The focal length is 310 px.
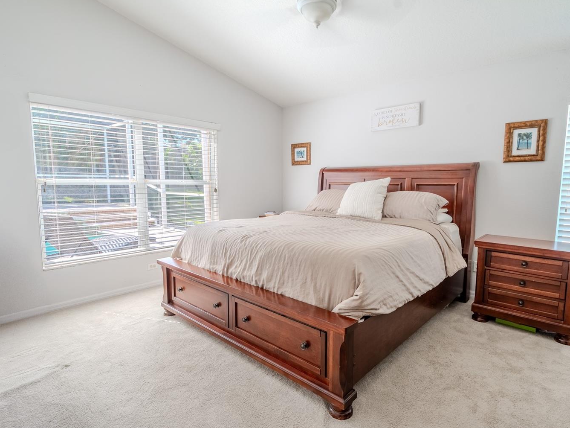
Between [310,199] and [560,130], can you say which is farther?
[310,199]

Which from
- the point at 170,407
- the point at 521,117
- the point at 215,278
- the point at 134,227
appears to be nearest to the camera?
the point at 170,407

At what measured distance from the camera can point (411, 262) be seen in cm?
190

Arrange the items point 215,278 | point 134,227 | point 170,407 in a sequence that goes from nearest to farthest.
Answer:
point 170,407 < point 215,278 < point 134,227

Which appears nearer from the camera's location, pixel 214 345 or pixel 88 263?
pixel 214 345

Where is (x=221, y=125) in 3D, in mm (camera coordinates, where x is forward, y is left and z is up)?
(3893, 803, 1123)

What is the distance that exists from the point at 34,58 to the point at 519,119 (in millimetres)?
4188

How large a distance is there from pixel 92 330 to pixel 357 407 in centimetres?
205

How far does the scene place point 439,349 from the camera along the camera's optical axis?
6.73ft

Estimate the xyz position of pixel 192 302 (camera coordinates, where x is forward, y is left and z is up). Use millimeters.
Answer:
(2410, 717, -689)

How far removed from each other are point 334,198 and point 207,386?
90.0 inches

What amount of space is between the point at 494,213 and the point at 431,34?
1698mm

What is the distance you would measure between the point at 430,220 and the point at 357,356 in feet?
5.30

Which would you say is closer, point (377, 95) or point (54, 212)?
point (54, 212)

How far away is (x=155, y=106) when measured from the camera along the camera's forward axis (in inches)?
131

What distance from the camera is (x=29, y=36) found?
2.56 metres

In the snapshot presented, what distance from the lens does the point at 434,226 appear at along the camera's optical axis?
8.19ft

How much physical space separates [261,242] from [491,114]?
248cm

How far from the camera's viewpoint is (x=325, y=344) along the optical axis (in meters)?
1.54

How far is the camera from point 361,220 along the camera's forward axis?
2774 millimetres

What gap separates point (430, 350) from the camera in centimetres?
204

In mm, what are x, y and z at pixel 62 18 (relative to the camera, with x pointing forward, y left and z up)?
(2705, 1942, 1714)

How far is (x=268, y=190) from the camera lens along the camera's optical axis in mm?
4566
